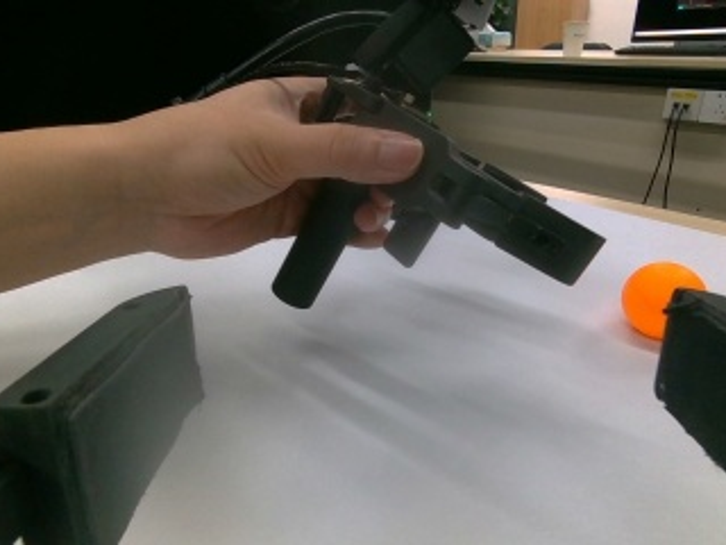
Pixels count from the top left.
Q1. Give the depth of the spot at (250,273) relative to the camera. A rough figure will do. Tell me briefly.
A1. The depth is 34 cm.

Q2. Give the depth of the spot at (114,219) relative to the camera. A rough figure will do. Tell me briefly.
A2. The depth is 21 cm.

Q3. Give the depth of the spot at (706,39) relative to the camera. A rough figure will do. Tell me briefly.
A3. The depth is 146 cm.

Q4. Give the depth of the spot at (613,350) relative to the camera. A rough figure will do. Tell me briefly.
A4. The depth is 25 cm.

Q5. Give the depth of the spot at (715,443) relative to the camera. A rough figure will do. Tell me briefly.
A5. The depth is 8 cm.

